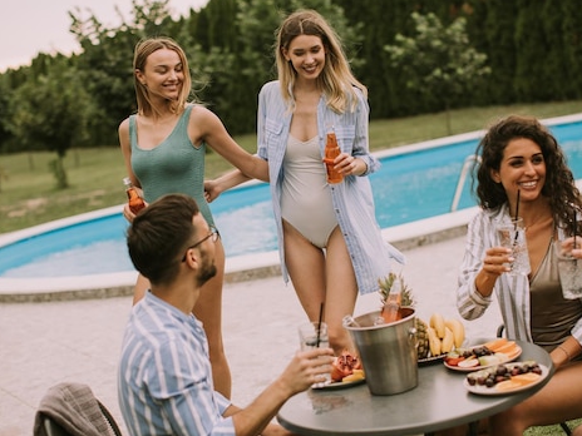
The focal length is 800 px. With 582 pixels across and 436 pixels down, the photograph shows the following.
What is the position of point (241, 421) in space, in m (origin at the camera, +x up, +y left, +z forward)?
(-0.54, 0.13, 2.15)

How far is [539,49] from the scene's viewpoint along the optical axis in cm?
1951

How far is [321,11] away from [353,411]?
59.6 feet

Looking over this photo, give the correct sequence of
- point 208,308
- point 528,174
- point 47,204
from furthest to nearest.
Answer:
point 47,204, point 208,308, point 528,174

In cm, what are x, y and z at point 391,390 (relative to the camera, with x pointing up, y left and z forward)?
(-50, -29, 235)

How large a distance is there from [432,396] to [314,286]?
1520mm

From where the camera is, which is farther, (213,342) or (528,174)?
(213,342)

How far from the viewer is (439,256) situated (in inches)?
288

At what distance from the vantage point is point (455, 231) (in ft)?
26.1

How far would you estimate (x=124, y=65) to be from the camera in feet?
60.1

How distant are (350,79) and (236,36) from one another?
20.9 m

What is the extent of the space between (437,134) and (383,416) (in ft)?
52.6

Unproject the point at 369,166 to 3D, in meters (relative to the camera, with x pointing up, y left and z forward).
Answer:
(0.25, -0.38, 3.88)

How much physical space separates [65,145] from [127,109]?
1.65m

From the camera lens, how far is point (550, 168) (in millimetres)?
3066

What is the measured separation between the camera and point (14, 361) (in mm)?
6025

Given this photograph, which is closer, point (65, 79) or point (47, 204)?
point (47, 204)

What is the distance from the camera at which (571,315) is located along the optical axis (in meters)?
2.99

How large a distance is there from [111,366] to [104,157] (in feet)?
68.4

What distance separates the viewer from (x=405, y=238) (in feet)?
25.3

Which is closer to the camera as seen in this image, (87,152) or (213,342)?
(213,342)

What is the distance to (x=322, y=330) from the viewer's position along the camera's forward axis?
7.66ft

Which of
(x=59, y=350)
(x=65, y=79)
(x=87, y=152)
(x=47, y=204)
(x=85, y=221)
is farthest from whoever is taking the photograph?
(x=87, y=152)
